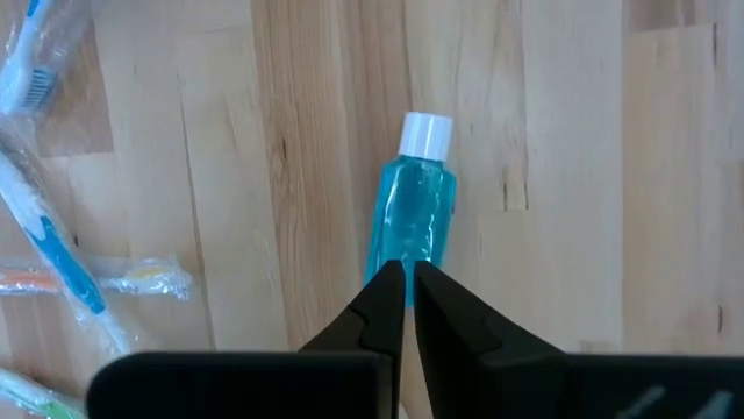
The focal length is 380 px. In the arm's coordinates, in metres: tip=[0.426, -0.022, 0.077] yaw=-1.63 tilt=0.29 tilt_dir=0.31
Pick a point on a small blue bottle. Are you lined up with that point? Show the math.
Small blue bottle: at (414, 205)
Going straight down, the gripper lands at: (410, 237)
Error right in the image ≈ 0.002 m
Error up in the image ≈ 0.015 m
Image right, in the arm's axes = (cos(yaw), sin(yaw)) = (cos(-1.63), sin(-1.63)) = (-0.059, -0.998)
Image up, in the arm's axes = (-sin(yaw), cos(yaw)) = (0.998, -0.059)
Move = error right · image right + error up · image up = 0.002 · (-0.059, -0.998) + 0.015 · (0.998, -0.059) = (0.015, -0.003) m
Target = tip + move = (0.426, -0.022) + (0.015, -0.003) = (0.441, -0.025) m
Length of the move = √(0.015² + (-0.003)²) = 0.015 m
Lined up (within 0.02 m)? 0.015 < 0.02, so yes
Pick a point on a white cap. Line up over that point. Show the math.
White cap: at (427, 127)
Going straight down, the gripper lands at: (410, 237)
Error right in the image ≈ 0.007 m
Error up in the image ≈ 0.050 m
Image right, in the arm's axes = (cos(yaw), sin(yaw)) = (cos(-1.63), sin(-1.63)) = (-0.059, -0.998)
Image up, in the arm's axes = (-sin(yaw), cos(yaw)) = (0.998, -0.059)
Move = error right · image right + error up · image up = 0.007 · (-0.059, -0.998) + 0.050 · (0.998, -0.059) = (0.049, -0.010) m
Target = tip + move = (0.426, -0.022) + (0.049, -0.010) = (0.475, -0.032) m
Length of the move = √(0.049² + (-0.010)²) = 0.050 m
Lined up to begin with (within 0.02 m)? 0.050 ≥ 0.02, so no
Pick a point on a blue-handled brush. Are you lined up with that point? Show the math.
Blue-handled brush: at (27, 79)
Going straight down, the gripper lands at: (410, 237)
Error right in the image ≈ -0.195 m
Error up in the image ≈ 0.078 m
Image right, in the arm's axes = (cos(yaw), sin(yaw)) = (cos(-1.63), sin(-1.63)) = (-0.059, -0.998)
Image up, in the arm's axes = (-sin(yaw), cos(yaw)) = (0.998, -0.059)
Move = error right · image right + error up · image up = -0.195 · (-0.059, -0.998) + 0.078 · (0.998, -0.059) = (0.089, 0.190) m
Target = tip + move = (0.426, -0.022) + (0.089, 0.190) = (0.515, 0.168) m
Length of the move = √(0.089² + 0.190²) = 0.210 m
Lined up (within 0.02 m)? 0.210 ≥ 0.02, so no
